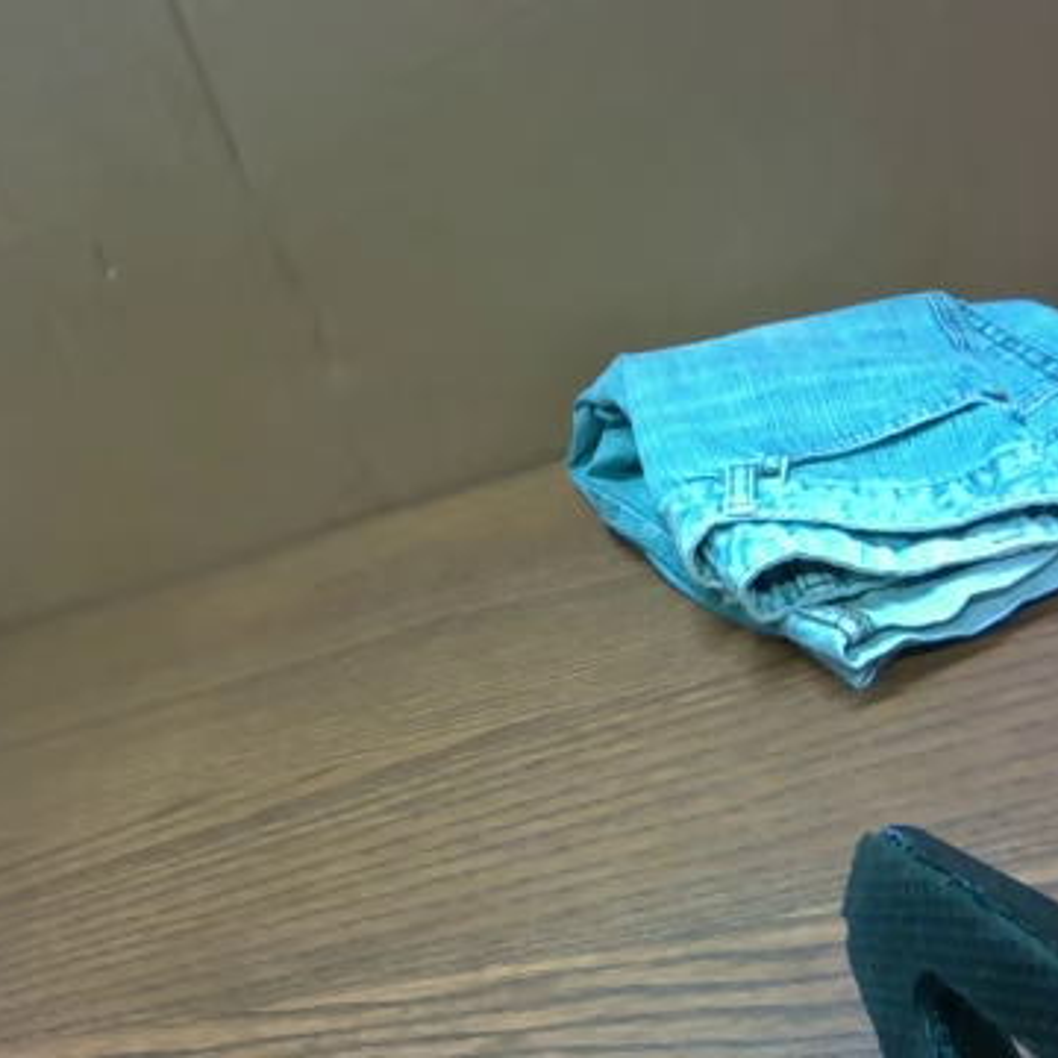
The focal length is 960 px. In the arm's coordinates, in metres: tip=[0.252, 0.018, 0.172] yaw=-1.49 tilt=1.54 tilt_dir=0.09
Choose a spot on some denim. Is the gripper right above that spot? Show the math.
Denim: at (874, 465)
Where the gripper would land: below the picture
Gap right in the picture: about 0.159 m
Gap up in the picture: about 0.310 m
Picture right, in the arm's axes = (cos(yaw), sin(yaw)) = (cos(-1.49), sin(-1.49)) = (0.081, -0.997)
Picture up, in the arm's axes = (-sin(yaw), cos(yaw)) = (0.997, 0.081)
Move = gap right * picture right + gap up * picture up = 0.159 * (0.081, -0.997) + 0.310 * (0.997, 0.081) = (0.322, -0.133) m
New position = tip + move = (0.252, 0.018) + (0.322, -0.133) = (0.574, -0.115) m
Length of the move = sqrt(0.322^2 + (-0.133)^2) = 0.348 m
Lined up (within 0.02 m)? 0.348 >= 0.02, so no
